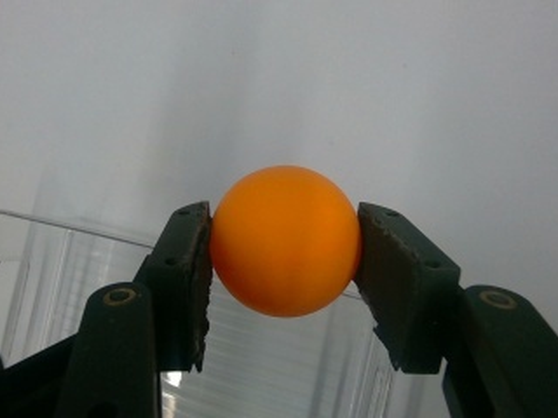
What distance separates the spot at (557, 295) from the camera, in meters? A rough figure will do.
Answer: I'd estimate 0.25 meters.
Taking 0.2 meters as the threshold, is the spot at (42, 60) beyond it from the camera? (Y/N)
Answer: Y
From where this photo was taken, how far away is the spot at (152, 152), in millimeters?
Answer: About 298 millimeters from the camera.
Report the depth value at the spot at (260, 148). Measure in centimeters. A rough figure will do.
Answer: Close to 29 centimeters.
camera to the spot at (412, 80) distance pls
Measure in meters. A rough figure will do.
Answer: It's about 0.27 meters away.
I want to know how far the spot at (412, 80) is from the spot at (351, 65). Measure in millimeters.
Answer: 44 millimeters or so.
